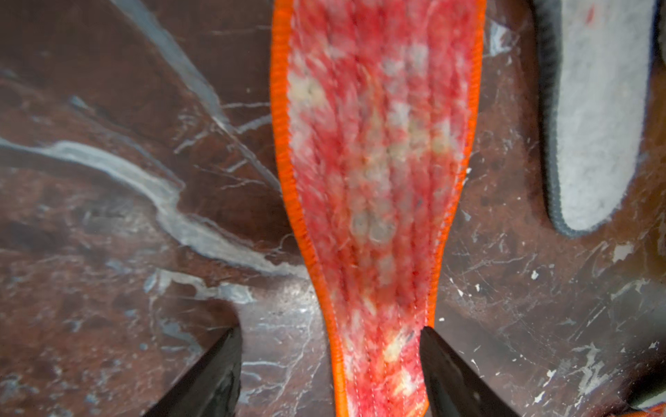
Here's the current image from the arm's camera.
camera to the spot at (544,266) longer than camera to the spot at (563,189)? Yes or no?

yes

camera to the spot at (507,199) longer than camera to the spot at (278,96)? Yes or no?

yes

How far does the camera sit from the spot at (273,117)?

72 millimeters

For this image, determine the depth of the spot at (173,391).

64 millimeters

